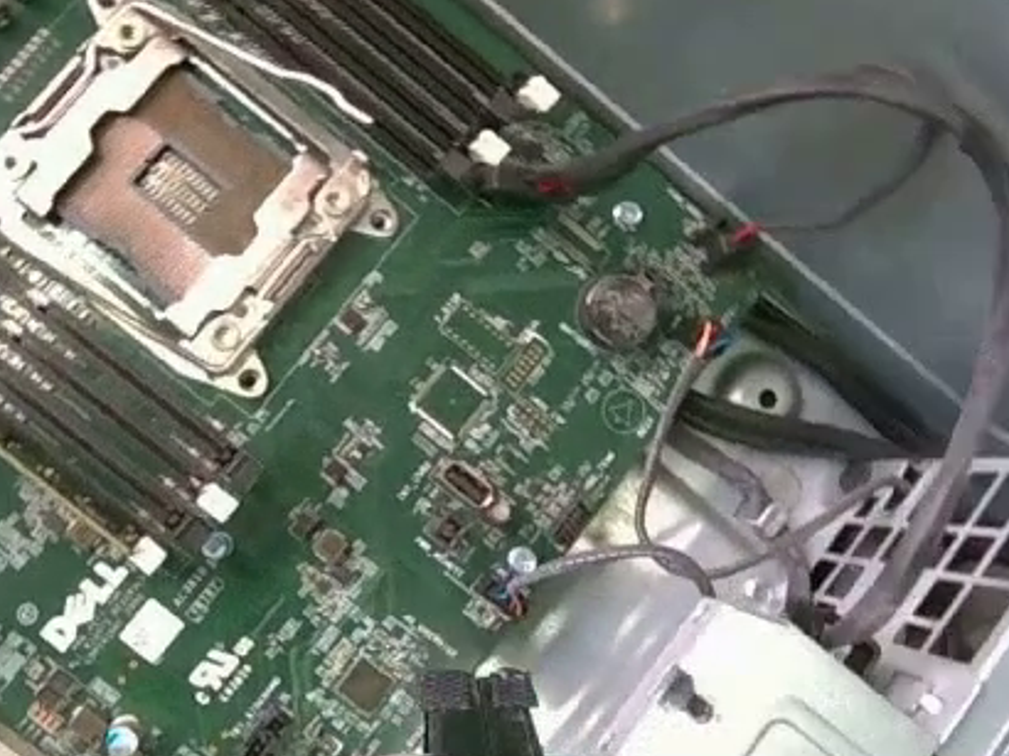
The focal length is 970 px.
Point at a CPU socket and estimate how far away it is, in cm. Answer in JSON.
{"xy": [161, 178], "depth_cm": 25.7}
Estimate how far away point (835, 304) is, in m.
0.28
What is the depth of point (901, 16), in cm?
17.6
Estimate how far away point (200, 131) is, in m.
0.26
